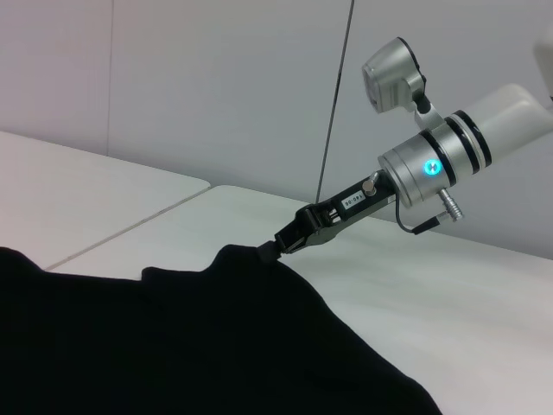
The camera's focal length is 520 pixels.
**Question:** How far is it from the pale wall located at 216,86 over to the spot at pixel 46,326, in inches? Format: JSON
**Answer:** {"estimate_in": 20.8}

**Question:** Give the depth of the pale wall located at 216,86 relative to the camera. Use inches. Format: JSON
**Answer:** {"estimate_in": 32.9}

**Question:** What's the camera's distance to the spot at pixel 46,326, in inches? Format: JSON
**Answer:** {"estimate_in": 15.6}

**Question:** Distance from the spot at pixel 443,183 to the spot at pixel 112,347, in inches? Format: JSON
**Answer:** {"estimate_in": 11.9}

